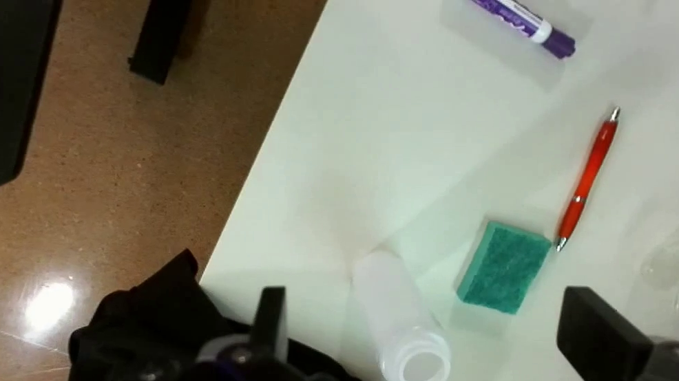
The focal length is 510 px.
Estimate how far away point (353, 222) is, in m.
0.472
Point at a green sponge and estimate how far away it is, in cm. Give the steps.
Pixel: (514, 249)
Edges: (486, 306), (521, 230)
Apparent size = √((521 - 486)² + (306 - 230)²) = 84 px
True size ≈ 8.2 cm
Depth = focal length · true size / apparent size = 510 · 8.2 / 84 = 49.8 cm
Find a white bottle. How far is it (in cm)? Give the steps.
Pixel: (403, 327)
Edges: (372, 334), (428, 311)
Apparent size = √((428 - 372)² + (334 - 311)²) = 61 px
True size ≈ 4.5 cm
Depth = focal length · true size / apparent size = 510 · 4.5 / 61 = 37.6 cm
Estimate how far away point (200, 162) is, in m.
1.194
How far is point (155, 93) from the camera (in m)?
1.130
